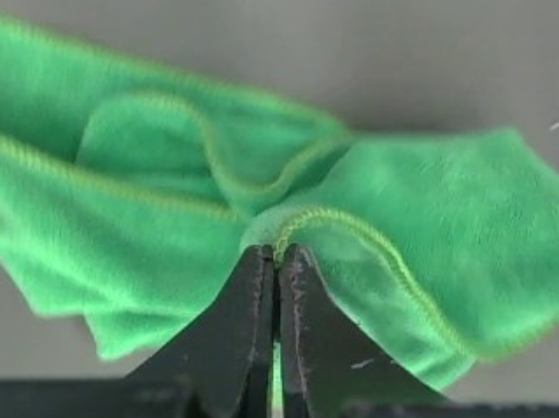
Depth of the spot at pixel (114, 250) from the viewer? 28.2 cm.
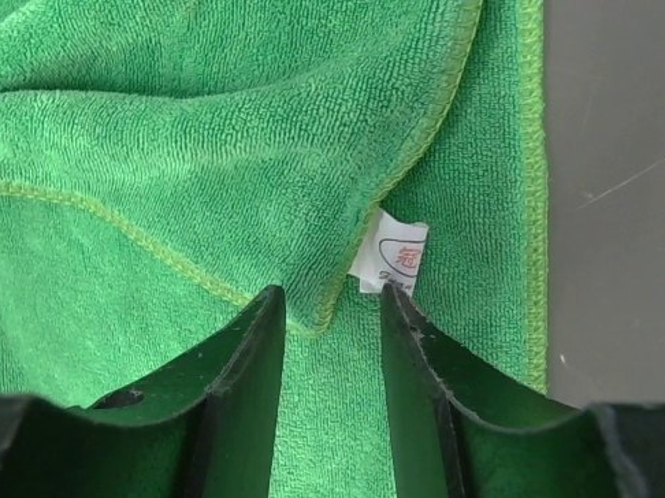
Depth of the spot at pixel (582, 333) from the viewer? 13.6 cm.
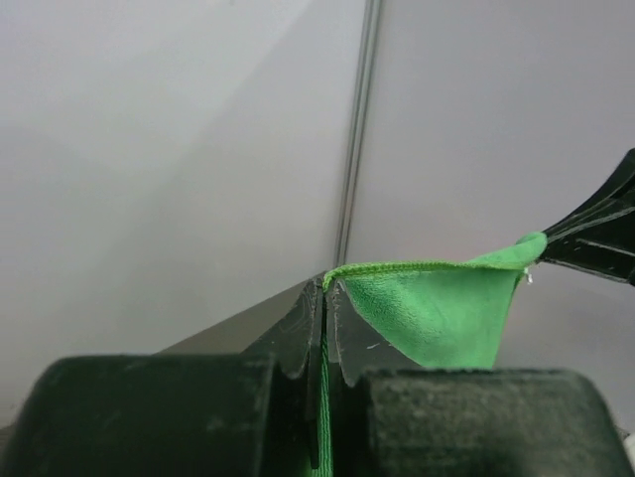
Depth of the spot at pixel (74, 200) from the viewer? 62.7 cm.
